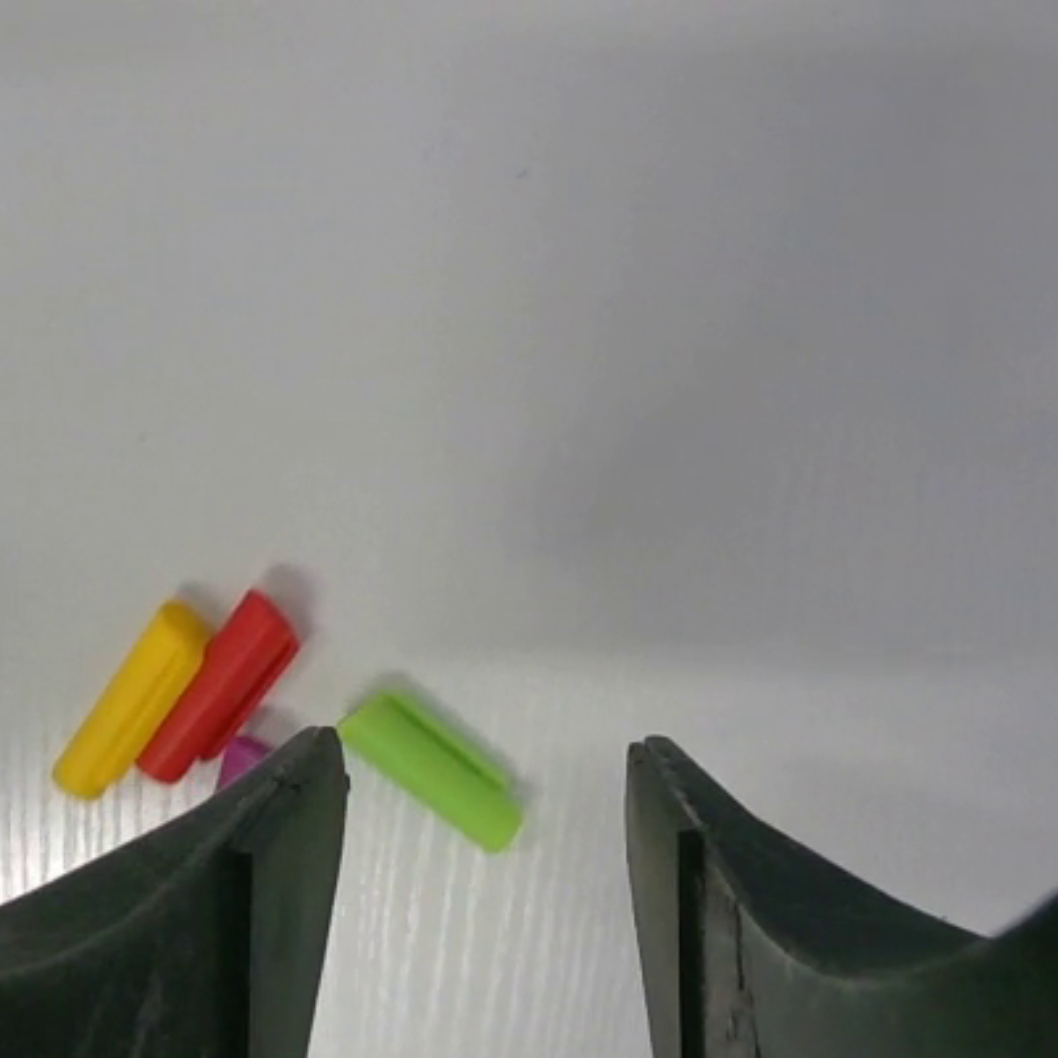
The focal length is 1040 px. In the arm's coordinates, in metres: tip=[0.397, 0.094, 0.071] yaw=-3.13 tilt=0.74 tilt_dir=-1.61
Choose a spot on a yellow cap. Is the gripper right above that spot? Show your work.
Yellow cap: at (164, 659)
Spot straight below the gripper: (495, 662)
Error right in the image ~ -0.063 m
Error up in the image ~ 0.003 m
Image right, in the arm's axes = (cos(yaw), sin(yaw)) = (cos(-3.13), sin(-3.13)) = (-1.000, -0.012)
Image up, in the arm's axes = (-sin(yaw), cos(yaw)) = (0.012, -1.000)
Move = error right * image right + error up * image up = -0.063 * (-1.000, -0.012) + 0.003 * (0.012, -1.000) = (0.063, -0.002) m
Target = tip + move = (0.397, 0.094) + (0.063, -0.002) = (0.460, 0.092) m
Length of the move = sqrt(0.063**2 + (-0.002)**2) = 0.063 m
Lined up (within 0.02 m)? 0.063 >= 0.02, so no
